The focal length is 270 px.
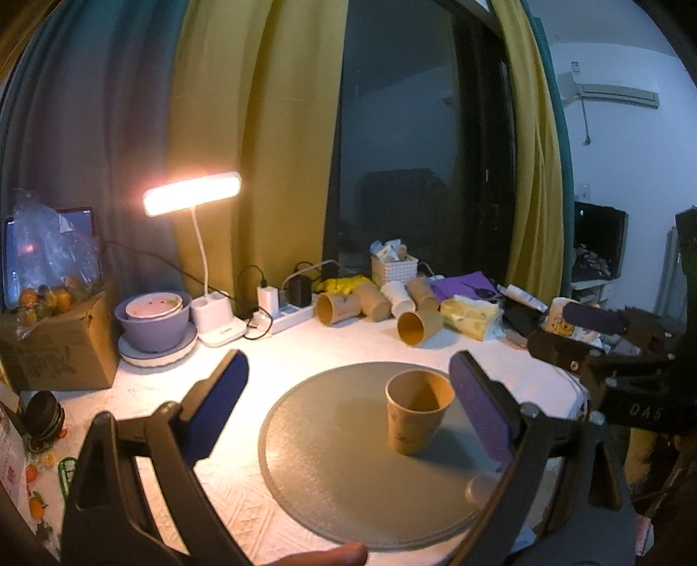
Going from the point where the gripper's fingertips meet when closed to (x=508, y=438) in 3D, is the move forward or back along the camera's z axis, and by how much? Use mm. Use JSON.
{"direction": "back", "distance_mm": 68}

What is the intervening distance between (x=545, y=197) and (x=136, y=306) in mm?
1490

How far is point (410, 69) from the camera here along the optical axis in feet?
2.613

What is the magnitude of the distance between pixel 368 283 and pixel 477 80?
120.6 centimetres

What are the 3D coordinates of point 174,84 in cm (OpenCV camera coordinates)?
(-32.3, -37.2, 31.6)

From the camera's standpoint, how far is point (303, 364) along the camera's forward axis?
445mm

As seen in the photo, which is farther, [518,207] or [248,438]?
[518,207]

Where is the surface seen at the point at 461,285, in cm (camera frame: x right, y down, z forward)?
(32.8, 1.0, 71.6)

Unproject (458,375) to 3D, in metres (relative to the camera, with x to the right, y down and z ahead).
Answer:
(0.048, 0.040, 0.104)

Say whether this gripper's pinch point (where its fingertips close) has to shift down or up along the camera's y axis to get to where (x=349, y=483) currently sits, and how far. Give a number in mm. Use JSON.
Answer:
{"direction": "down", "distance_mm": 177}

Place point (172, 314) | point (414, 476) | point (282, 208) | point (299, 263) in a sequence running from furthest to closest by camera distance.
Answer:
point (299, 263) > point (282, 208) > point (172, 314) > point (414, 476)

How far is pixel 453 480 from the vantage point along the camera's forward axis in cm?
21.3

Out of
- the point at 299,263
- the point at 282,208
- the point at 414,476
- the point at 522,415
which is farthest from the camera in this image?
the point at 299,263

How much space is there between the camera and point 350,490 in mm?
214

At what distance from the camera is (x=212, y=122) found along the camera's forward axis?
39.1 centimetres

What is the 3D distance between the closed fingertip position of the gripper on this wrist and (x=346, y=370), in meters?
0.319

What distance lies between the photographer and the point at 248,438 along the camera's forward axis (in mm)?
274

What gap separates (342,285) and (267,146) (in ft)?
1.209

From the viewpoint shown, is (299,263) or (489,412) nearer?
(489,412)

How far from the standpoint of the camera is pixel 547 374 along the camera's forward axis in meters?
0.366

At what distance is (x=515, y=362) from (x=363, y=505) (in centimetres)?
38.2

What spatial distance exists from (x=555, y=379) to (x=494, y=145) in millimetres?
1117

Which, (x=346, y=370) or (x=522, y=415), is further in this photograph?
(x=346, y=370)

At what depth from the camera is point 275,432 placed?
28.7 cm

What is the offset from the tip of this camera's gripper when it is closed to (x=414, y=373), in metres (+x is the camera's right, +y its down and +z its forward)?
(0.077, 0.070, 0.156)

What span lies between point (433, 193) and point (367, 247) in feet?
1.455

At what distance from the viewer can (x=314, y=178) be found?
0.573 metres
